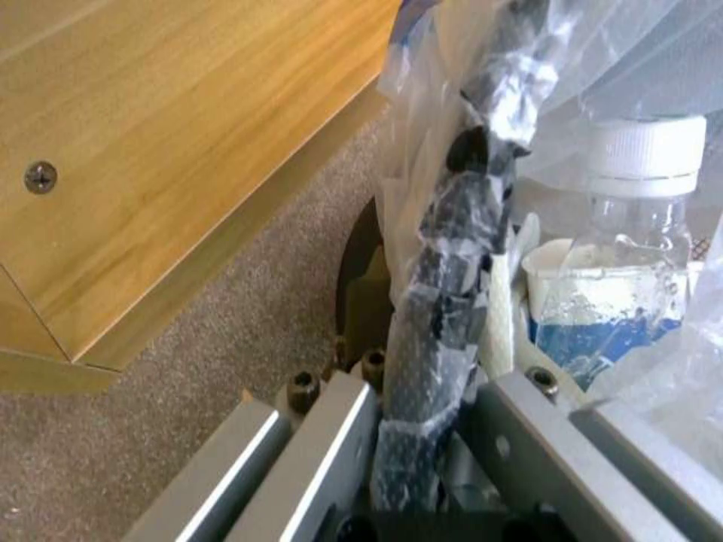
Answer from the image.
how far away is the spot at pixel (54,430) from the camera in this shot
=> 25.6 cm
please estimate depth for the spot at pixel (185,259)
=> 22.0 cm
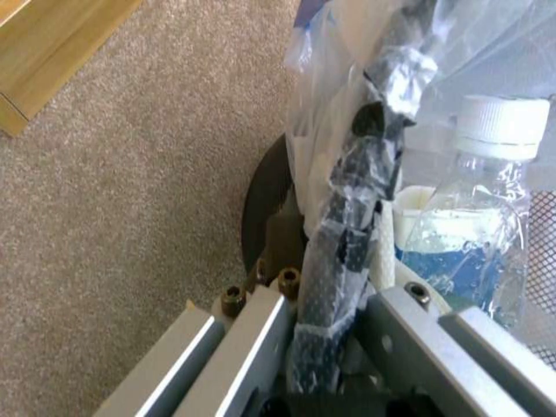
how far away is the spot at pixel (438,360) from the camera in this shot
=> 7.2 cm
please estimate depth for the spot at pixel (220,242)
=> 32.4 cm
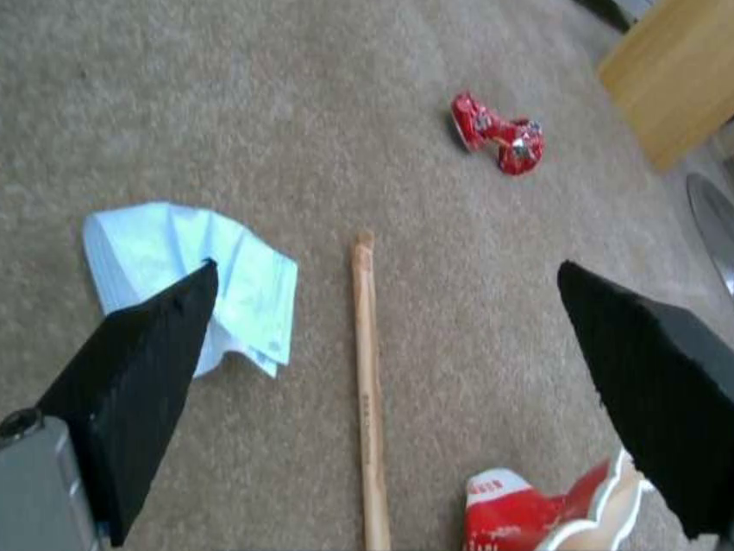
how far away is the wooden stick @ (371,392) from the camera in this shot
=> 30.2 cm
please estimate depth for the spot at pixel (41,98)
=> 26.5 cm
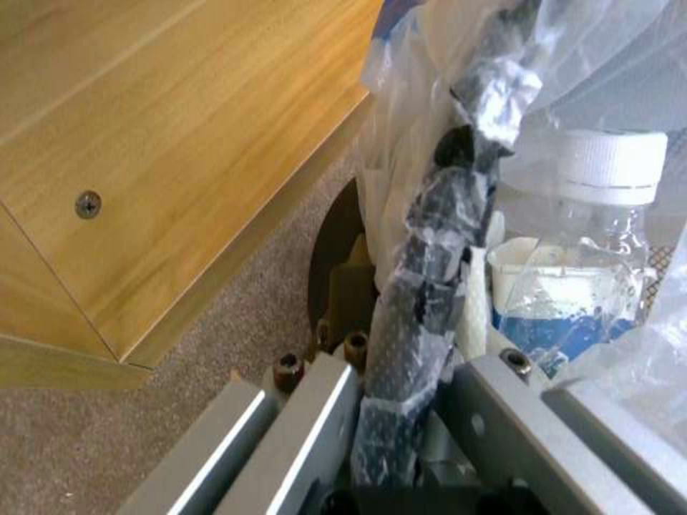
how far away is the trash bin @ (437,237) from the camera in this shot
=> 7.1 cm
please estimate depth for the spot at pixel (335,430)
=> 7.2 cm
